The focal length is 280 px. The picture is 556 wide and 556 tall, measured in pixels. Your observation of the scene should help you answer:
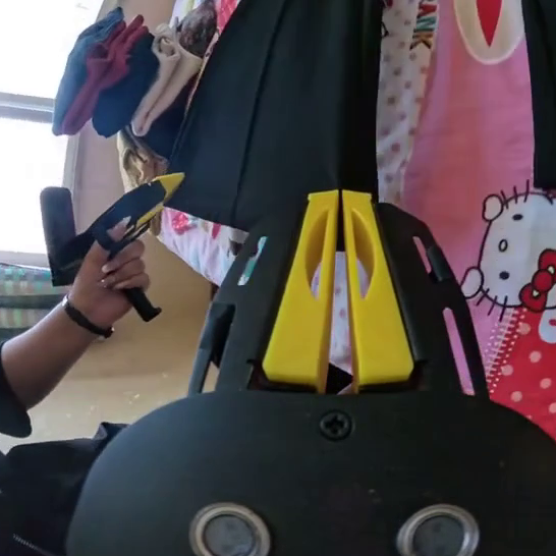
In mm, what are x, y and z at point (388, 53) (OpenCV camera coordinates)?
(89, -188, 177)

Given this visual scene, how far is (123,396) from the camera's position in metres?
1.059

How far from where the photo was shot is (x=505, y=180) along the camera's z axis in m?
0.125

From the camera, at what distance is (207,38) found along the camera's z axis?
1.486 feet

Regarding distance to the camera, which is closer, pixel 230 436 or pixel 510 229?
pixel 230 436

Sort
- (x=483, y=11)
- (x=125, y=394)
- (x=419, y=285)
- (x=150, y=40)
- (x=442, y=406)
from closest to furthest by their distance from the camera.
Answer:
(x=442, y=406)
(x=419, y=285)
(x=483, y=11)
(x=150, y=40)
(x=125, y=394)

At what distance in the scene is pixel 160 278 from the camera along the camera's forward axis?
1423 millimetres

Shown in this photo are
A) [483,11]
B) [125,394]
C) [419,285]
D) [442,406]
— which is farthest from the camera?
[125,394]

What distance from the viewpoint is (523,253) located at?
12.0 cm

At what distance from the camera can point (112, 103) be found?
47.6 cm

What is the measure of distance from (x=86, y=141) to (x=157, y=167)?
33.55 inches

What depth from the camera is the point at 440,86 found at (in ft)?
0.492

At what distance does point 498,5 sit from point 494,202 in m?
0.155

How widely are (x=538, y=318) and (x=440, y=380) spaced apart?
0.117 meters

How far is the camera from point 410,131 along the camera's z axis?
0.575 feet

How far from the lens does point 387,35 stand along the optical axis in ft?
0.570

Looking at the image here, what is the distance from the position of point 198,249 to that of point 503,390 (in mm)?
441

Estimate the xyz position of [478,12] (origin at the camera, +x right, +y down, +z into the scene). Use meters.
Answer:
(0.142, -0.188, 0.109)

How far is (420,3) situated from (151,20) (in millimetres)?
1493

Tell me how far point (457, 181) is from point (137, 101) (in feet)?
2.080

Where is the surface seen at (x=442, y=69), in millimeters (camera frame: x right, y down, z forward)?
(118, -149, 145)

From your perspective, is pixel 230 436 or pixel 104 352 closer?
pixel 230 436

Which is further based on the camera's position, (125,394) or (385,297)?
(125,394)
